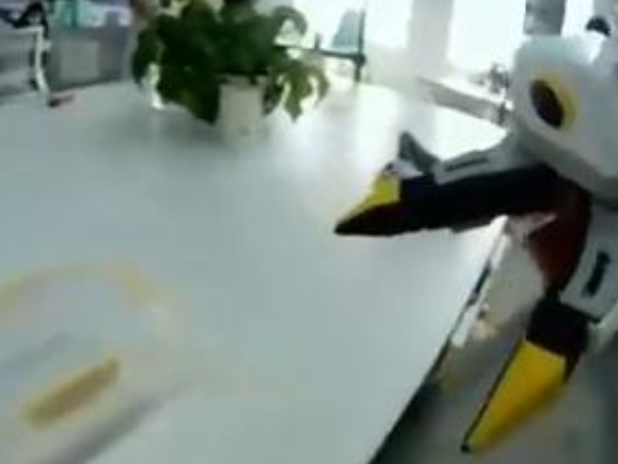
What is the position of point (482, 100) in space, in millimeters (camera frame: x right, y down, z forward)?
(1405, -1042, 3411)

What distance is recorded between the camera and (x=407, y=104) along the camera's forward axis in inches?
69.01

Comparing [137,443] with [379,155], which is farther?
[379,155]

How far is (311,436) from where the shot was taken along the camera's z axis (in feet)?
1.007

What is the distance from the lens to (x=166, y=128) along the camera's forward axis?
2.973 feet

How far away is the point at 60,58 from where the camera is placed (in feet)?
7.642

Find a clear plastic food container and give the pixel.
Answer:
(31,372)

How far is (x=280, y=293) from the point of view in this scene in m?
0.457

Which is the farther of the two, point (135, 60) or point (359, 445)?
point (135, 60)

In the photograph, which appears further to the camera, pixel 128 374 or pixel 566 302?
pixel 128 374

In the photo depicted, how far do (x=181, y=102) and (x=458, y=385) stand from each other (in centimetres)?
72.6

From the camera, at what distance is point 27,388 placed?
27.9 centimetres

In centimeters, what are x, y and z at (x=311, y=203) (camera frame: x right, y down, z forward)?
(0.4, -4.1, 67.6)

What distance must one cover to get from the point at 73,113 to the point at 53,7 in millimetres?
3474

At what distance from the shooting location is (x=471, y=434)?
16.2 cm

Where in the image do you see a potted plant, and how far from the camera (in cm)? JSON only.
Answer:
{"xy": [229, 58], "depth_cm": 79.1}

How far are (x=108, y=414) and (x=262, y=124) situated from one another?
854mm

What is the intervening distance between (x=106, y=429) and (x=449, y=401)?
0.874 feet

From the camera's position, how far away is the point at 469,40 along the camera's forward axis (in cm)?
491.4
